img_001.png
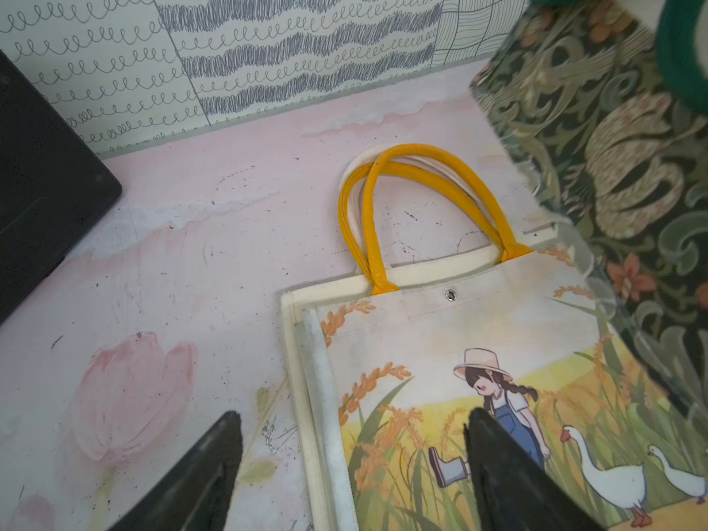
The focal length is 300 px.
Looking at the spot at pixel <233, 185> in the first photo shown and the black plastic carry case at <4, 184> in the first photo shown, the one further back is the spot at pixel <233, 185> in the first photo shown.
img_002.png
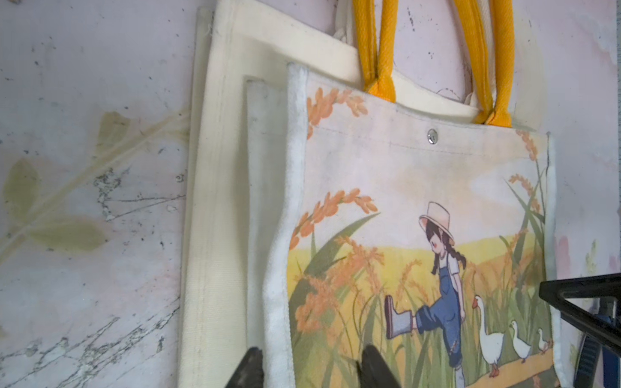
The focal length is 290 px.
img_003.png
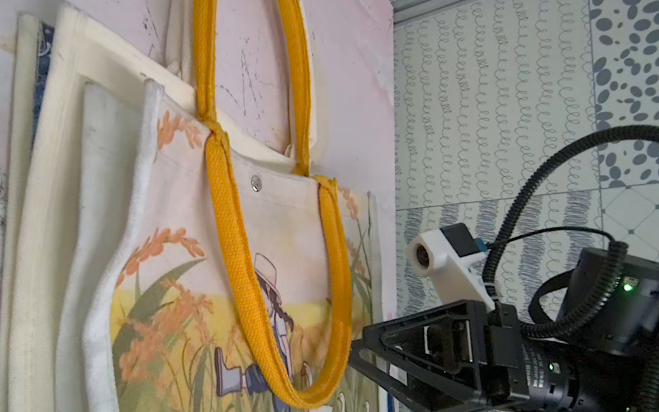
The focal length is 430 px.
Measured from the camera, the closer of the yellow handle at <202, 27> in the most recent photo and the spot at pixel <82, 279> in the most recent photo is the spot at pixel <82, 279> in the most recent photo.
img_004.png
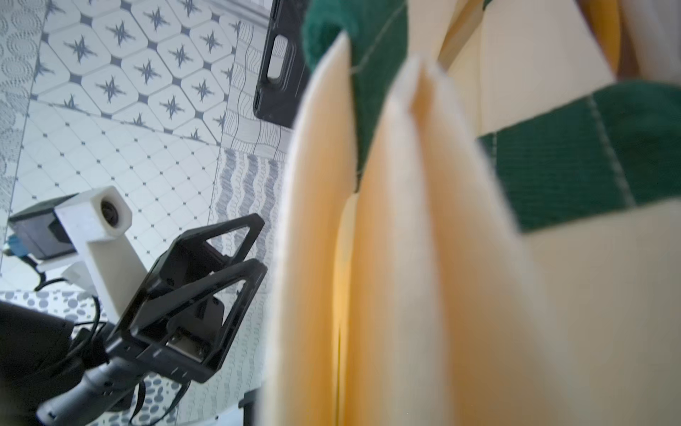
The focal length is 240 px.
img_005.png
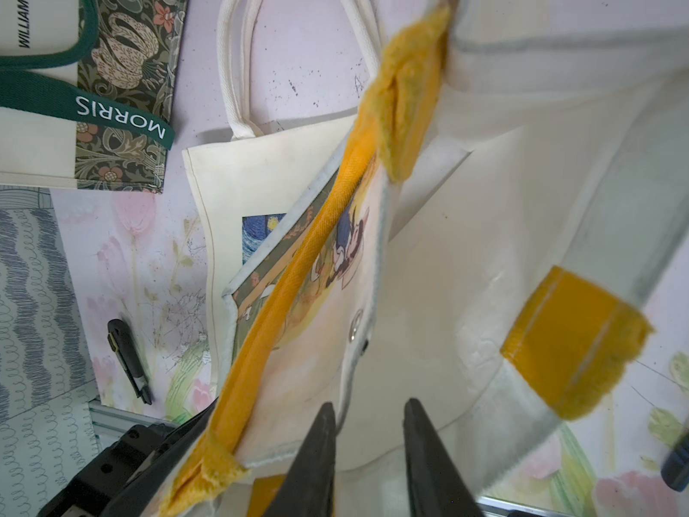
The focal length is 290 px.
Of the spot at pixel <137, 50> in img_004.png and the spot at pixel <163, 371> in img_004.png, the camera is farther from the spot at pixel <137, 50> in img_004.png.
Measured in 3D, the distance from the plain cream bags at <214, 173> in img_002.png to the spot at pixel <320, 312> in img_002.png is 10cm.
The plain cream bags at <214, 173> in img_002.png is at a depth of 17cm.
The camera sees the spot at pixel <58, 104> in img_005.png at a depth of 34cm.
